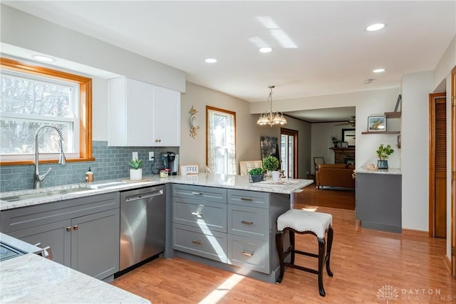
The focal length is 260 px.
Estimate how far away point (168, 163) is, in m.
3.83
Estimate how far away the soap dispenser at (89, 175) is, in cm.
292.6
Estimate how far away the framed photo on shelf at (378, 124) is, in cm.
499.6
